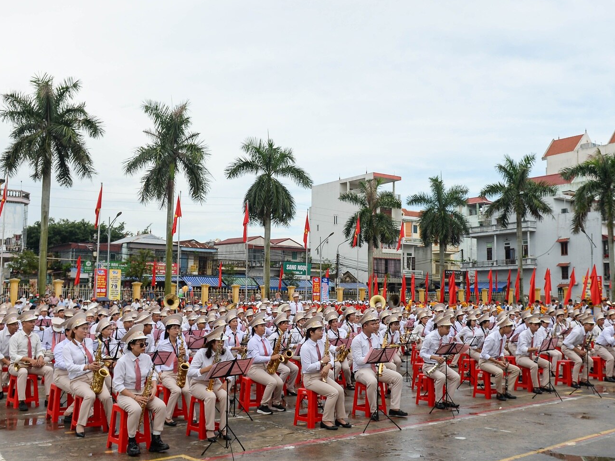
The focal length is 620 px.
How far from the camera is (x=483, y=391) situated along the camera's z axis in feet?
46.1

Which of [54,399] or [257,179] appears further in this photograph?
[257,179]

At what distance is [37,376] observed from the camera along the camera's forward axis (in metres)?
12.6

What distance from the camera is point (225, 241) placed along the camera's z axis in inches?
3040

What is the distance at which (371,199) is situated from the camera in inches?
1891

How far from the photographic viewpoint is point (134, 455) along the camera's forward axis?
872cm

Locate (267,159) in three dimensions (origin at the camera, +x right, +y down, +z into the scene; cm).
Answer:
(-238, -428, 3765)

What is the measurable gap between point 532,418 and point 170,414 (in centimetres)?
642

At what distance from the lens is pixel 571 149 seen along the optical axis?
66981 millimetres

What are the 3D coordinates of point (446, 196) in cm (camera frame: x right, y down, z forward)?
(1141, -276, 5016)

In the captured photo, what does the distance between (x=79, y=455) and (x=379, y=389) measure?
5727 millimetres

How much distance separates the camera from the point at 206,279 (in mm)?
57237

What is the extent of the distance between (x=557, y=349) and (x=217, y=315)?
904 cm

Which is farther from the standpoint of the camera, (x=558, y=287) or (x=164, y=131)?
(x=558, y=287)

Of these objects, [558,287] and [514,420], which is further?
[558,287]

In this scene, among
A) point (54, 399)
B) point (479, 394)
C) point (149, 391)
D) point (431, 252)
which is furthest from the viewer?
point (431, 252)

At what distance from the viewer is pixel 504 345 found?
45.6 ft

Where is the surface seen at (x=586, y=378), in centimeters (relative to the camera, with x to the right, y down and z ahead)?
(721, 384, 1556)

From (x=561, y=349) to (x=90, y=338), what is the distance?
427 inches

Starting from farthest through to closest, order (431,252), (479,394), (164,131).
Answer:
(431,252) → (164,131) → (479,394)

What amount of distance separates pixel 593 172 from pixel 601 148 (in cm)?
2988

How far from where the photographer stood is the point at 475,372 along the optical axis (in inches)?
543

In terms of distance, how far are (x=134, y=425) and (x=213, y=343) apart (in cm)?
158
